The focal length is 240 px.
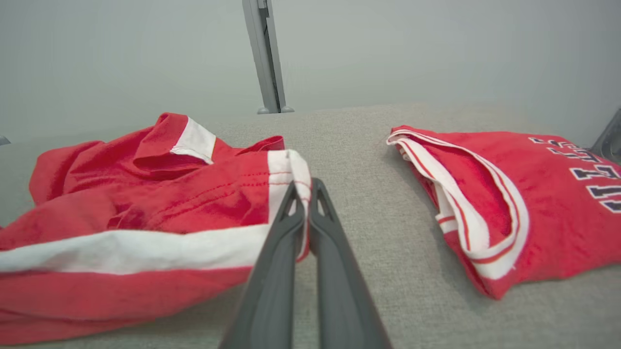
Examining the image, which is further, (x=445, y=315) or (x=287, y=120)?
(x=287, y=120)

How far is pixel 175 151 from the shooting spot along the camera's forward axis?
0.741 feet

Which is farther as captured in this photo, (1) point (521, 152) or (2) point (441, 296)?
(1) point (521, 152)

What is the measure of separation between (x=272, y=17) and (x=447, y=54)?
0.430 meters

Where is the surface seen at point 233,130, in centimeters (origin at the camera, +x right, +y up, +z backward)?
(-11.1, 6.1, -35.3)

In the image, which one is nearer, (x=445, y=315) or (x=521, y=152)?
(x=445, y=315)

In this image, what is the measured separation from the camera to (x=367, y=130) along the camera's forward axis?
314 mm

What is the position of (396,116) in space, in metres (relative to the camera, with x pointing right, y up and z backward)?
(0.130, 0.081, -0.352)

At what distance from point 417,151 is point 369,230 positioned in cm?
9.1

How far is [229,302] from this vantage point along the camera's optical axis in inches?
6.20

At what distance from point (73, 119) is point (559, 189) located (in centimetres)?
110.6

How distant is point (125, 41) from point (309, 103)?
0.489 m

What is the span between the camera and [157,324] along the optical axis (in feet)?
0.496

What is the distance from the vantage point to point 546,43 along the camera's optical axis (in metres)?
0.544

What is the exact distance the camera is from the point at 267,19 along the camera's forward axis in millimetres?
550

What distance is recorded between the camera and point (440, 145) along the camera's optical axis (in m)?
0.226

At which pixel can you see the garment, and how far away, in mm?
[121, 203], 189 mm

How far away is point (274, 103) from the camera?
68.3 centimetres
